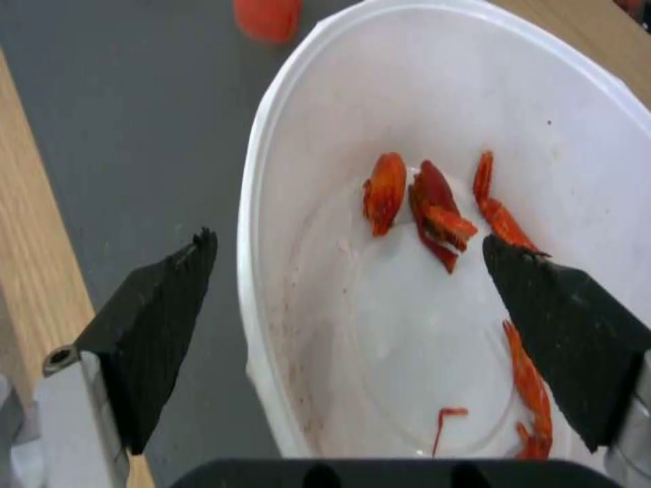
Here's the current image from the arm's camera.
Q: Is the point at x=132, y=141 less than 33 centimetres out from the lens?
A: yes
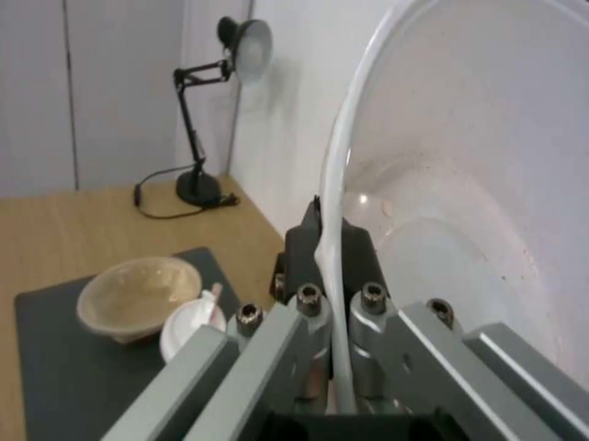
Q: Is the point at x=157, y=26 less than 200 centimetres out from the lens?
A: yes
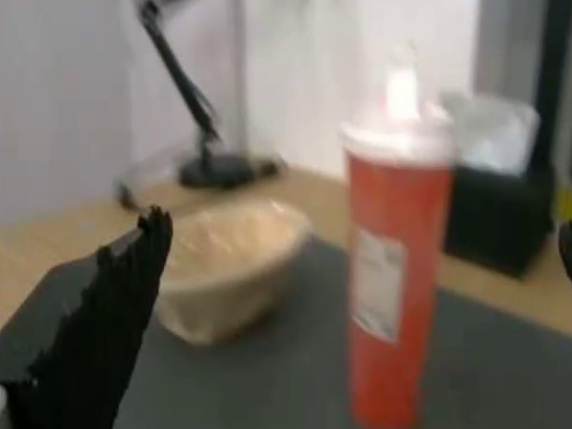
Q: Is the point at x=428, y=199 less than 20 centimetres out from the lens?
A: no
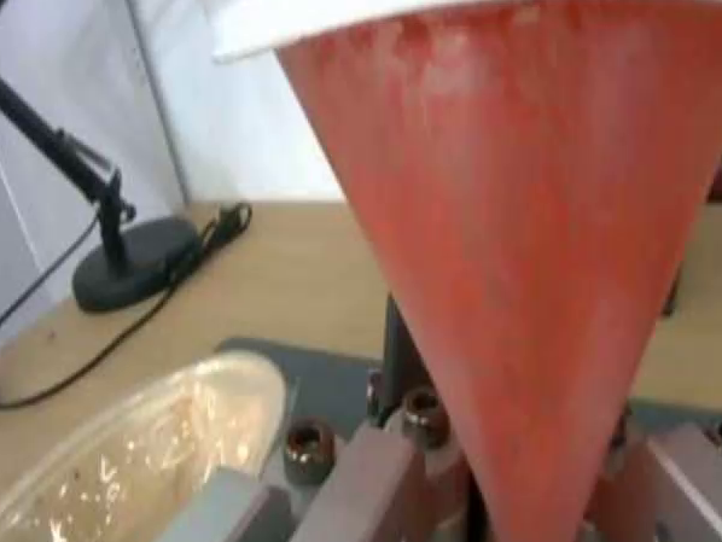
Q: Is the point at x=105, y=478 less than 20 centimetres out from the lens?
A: no
